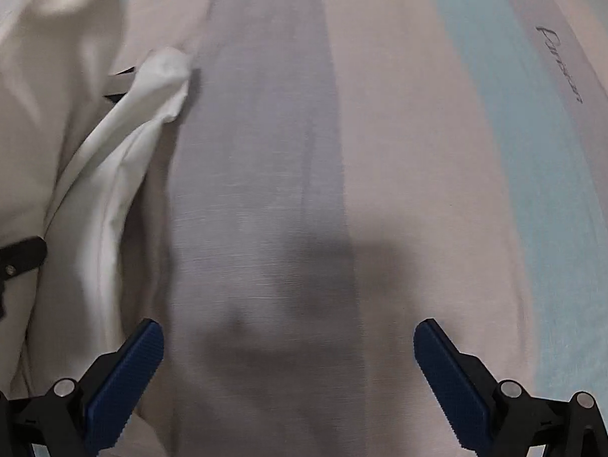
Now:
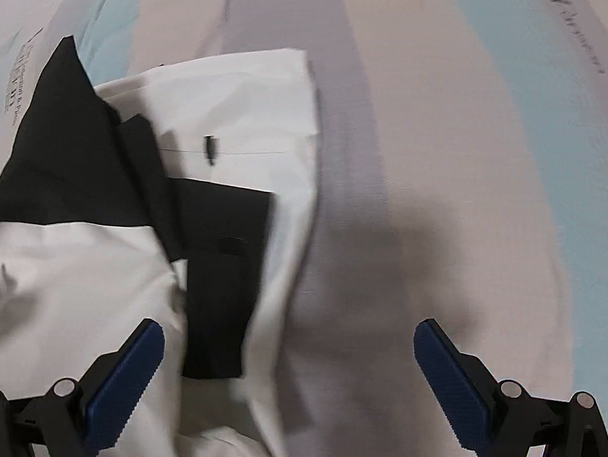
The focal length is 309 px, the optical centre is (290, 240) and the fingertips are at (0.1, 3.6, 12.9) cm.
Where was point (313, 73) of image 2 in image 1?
[286, 79]
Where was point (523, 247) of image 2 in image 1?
[491, 266]
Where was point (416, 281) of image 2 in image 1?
[374, 294]
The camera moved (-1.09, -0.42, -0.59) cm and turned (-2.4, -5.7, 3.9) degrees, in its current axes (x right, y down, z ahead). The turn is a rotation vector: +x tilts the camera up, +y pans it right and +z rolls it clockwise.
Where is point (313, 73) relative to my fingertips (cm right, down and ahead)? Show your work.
Match in image 1: (286, 79)
Lens distortion: too large to triangulate
Estimated depth ~ 25.6 cm
Right of the camera ~ 2.1 cm
Down from the camera ~ -15.3 cm
Offset = (right, down, depth) - fingertips = (2.1, -15.3, 25.6) - (0.1, 3.6, 12.9) = (2.0, -18.9, 12.7) cm
If I closed now, would that point be between the fingertips? no
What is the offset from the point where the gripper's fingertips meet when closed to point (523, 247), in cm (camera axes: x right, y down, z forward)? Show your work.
Match in image 1: (491, 266)
Lens distortion: too large to triangulate
Estimated depth ~ 18.5 cm
Right of the camera ~ 17.6 cm
Down from the camera ~ 0.5 cm
Offset = (right, down, depth) - fingertips = (17.6, 0.5, 18.5) - (0.1, 3.6, 12.9) = (17.5, -3.1, 5.6) cm
If I closed now, would that point be between the fingertips? no
